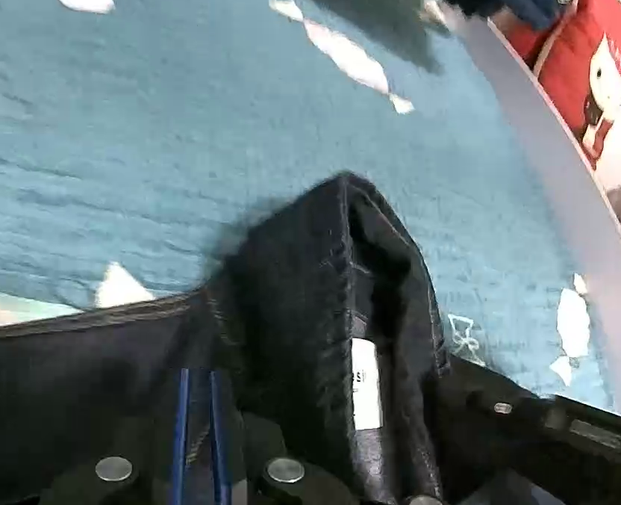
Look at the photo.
In terms of depth, which comes first from the camera: the spot at pixel (186, 116) or the dark denim jacket at (18, 382)? Return JSON. Answer: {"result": "dark denim jacket at (18, 382)"}
Is it the case that the spot at pixel (158, 107) is closer to the camera than the spot at pixel (533, 365)? Return JSON. Answer: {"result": true}
Would the spot at pixel (104, 50) be more than 8 inches from the camera in this shot? Return JSON. Answer: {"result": true}
Find the distance between the spot at pixel (500, 149) and the camera. In inches, please. Return JSON. Answer: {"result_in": 20.9}
Please give distance of the spot at pixel (118, 152) from the spot at pixel (104, 50). In inches, please. Return JSON. Answer: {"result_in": 3.6}
Tell me the distance from the camera to the spot at pixel (118, 152). In inches, please. Return JSON. Answer: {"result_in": 8.9}
Does the spot at pixel (52, 392) fall at a range of less than 2.4 inches from the camera? Return JSON. Answer: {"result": false}
